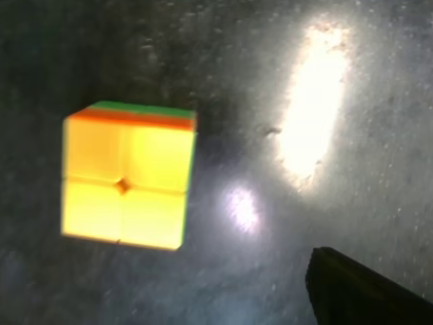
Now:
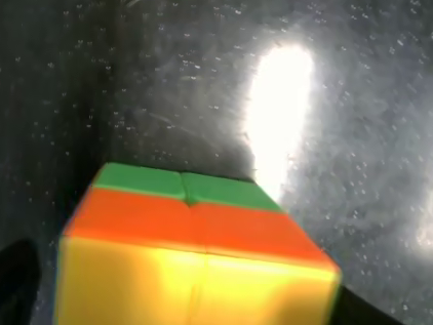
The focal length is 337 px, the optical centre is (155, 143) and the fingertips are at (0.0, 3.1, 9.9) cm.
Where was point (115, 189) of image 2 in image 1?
[101, 108]
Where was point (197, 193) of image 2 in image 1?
[147, 111]
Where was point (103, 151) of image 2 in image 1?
[97, 90]
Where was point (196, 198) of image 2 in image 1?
[144, 112]
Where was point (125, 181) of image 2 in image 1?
[109, 106]
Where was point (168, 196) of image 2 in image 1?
[130, 111]
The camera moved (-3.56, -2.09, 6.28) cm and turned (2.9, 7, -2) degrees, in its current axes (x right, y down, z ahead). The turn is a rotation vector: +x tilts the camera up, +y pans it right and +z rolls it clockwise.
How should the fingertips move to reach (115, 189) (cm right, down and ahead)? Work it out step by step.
Match in image 1: (101, 108)
Lens distortion: small
Without the rotation = (101, 108) rotated by (-2.9, -7, 2) degrees = (59, 122)
Parallax in y = 122 - 189 = -67 px
Pixels from centre = 122 - 143 = -21 px
Depth = (focal length * move down - pixels from centre * move ahead) / parallax = (337 * (-2.09) - (-21) * 6.28) / (-67) = (-704.33 - (-131.88)) / (-67) = -572.45 / (-67) = 8.5 cm
Right of the camera = (x - centre x) * depth / focal length = (115 - 155) * 8.5 / 337 = -1.0 cm
Down from the camera = (y - centre y) * depth / focal length = (189 - 143) * 8.5 / 337 = 1.2 cm
From the fingertips = (right, down, depth) - fingertips = (-1.0, 1.2, 8.5) - (0.0, 3.1, 9.9) = (-1.0, -1.9, -1.4) cm
Between the fingers? no
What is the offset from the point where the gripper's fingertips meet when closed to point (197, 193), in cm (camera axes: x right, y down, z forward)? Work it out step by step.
Match in image 1: (147, 111)
Lens distortion: small
Without the rotation = (147, 111) rotated by (-2.9, -7, 2) degrees = (106, 127)
Parallax in x = 106 - 197 = -91 px
Pixels from centre = 106 - 155 = -49 px
Depth = (focal length * move right - pixels from centre * move ahead) / parallax = (337 * (-3.56) - (-49) * 6.28) / (-91) = (-1199.72 - (-307.72)) / (-91) = -892 / (-91) = 9.8 cm
Right of the camera = (x - centre x) * depth / focal length = (197 - 155) * 9.8 / 337 = 1.2 cm
Down from the camera = (y - centre y) * depth / focal length = (193 - 143) * 9.8 / 337 = 1.5 cm
From the fingertips = (right, down, depth) - fingertips = (1.2, 1.5, 9.8) - (0.0, 3.1, 9.9) = (1.2, -1.6, -0.1) cm
Between the fingers? maybe
